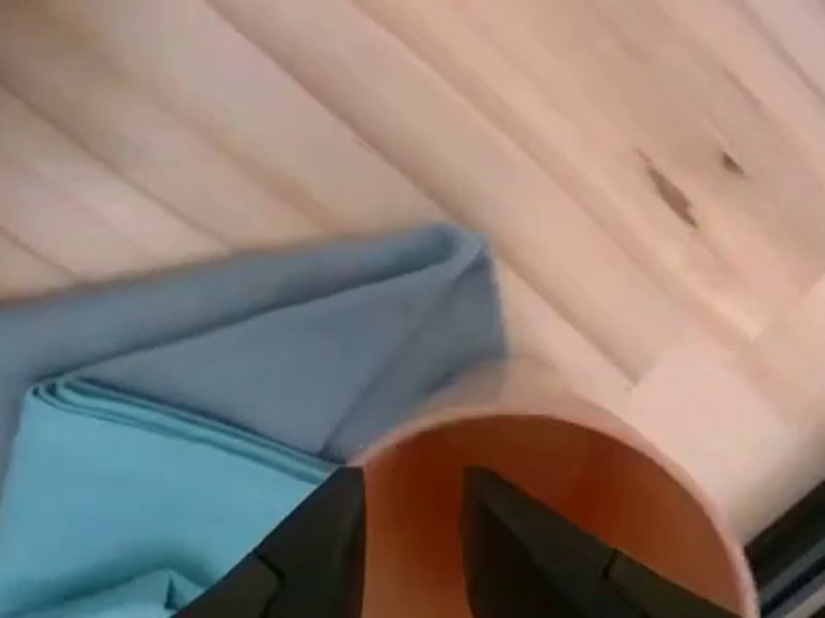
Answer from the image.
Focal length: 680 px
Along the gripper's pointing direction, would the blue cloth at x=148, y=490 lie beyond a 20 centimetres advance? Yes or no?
no
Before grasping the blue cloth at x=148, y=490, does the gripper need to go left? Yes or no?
yes
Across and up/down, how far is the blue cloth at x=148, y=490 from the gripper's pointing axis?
left by 8.3 centimetres, down by 6.3 centimetres
